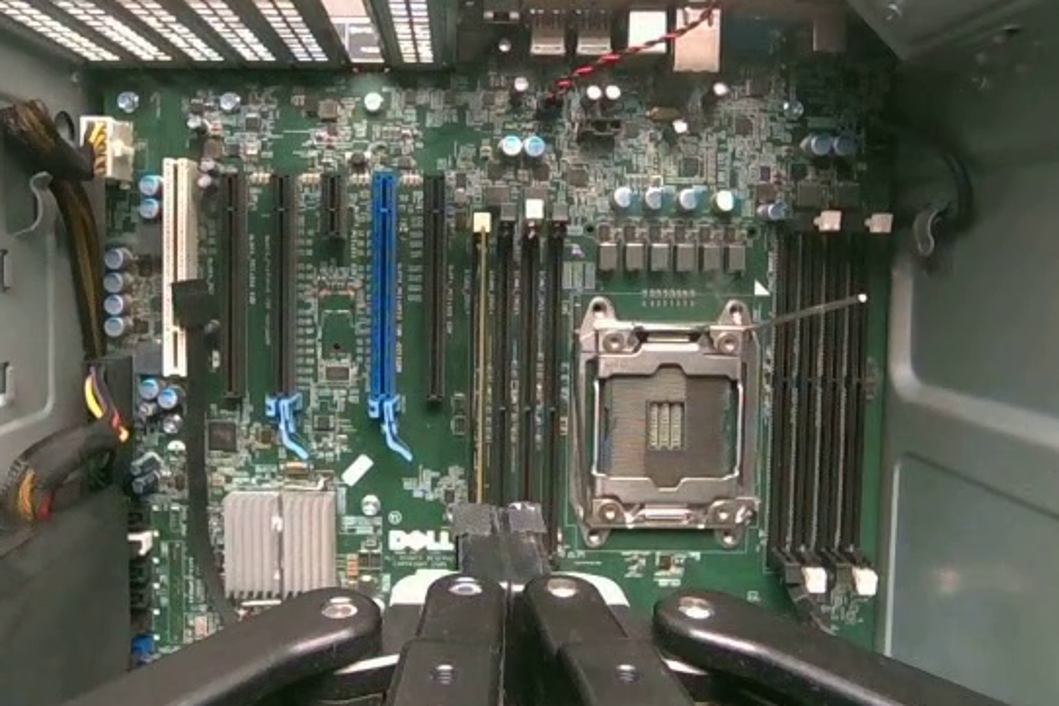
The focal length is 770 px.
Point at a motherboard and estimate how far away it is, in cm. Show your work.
Location: (589, 299)
Opposite edges: (109, 341), (881, 331)
Size in the image = sqrt((881 - 109)**2 + (341 - 331)**2) = 772 px
Actual size ~ 32.4 cm
Depth = focal length * actual size / size in the image = 770 * 32.4 / 772 = 32.3 cm
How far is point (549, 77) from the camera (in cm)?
31.6
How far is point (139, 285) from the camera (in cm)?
32.0
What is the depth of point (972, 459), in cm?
27.1
